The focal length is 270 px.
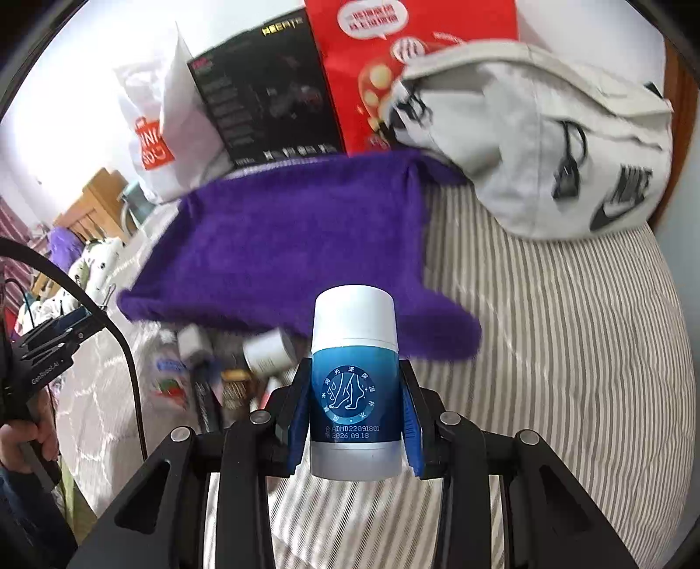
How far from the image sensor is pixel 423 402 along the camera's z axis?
0.079 meters

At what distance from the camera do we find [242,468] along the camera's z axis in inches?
2.03

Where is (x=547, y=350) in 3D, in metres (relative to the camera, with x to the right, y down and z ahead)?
(0.146, 0.040, 0.164)

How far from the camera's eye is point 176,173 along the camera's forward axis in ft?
1.176

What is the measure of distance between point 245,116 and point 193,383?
1.228ft

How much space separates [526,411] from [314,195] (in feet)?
1.009

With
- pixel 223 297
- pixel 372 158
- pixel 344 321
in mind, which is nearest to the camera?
pixel 344 321

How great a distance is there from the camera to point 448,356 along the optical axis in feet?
0.574

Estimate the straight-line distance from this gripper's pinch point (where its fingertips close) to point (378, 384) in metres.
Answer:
0.043

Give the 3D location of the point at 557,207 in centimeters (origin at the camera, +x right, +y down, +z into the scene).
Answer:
(16.8, -7.6, 16.9)

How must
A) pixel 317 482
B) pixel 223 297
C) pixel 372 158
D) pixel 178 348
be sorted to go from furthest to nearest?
pixel 372 158 → pixel 223 297 → pixel 178 348 → pixel 317 482

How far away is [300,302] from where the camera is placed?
0.227 m

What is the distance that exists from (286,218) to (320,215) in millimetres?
42

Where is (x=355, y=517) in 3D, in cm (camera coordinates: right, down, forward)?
(0.0, 14.2, 13.2)

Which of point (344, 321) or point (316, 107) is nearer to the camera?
point (344, 321)

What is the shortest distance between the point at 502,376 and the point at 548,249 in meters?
0.142

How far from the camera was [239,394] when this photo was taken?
16.7 centimetres

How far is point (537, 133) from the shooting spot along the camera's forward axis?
0.136 meters

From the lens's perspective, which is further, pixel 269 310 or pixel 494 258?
pixel 494 258

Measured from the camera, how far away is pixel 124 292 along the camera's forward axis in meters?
0.239

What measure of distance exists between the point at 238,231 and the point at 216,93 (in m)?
0.243

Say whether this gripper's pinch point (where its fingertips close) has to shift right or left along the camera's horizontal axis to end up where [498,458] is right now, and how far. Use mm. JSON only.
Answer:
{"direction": "right", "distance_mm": 41}

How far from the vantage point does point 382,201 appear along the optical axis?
0.892 feet

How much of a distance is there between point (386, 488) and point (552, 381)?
0.457ft

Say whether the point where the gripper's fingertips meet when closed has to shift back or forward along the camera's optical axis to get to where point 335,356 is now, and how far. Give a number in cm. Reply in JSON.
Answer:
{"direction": "back", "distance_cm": 3.6}

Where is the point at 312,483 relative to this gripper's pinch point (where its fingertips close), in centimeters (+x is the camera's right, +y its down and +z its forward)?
(-3.0, 8.9, 2.0)

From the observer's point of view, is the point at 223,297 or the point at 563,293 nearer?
the point at 563,293
